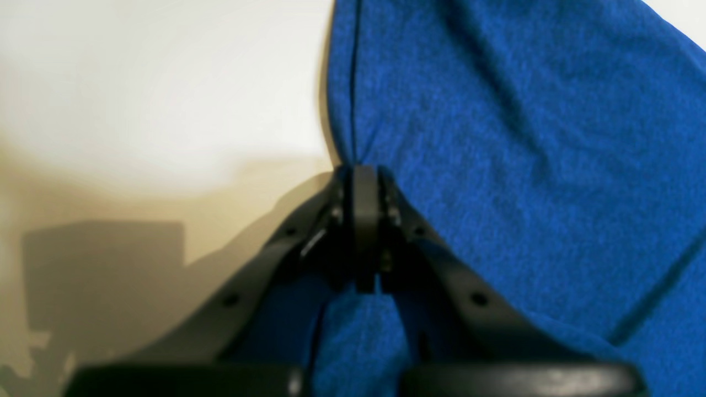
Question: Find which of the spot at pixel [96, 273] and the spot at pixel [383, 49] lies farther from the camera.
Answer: The spot at pixel [383, 49].

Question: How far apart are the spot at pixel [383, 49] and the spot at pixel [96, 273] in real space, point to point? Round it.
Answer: 15 cm.

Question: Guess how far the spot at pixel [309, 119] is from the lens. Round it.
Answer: 12 cm.

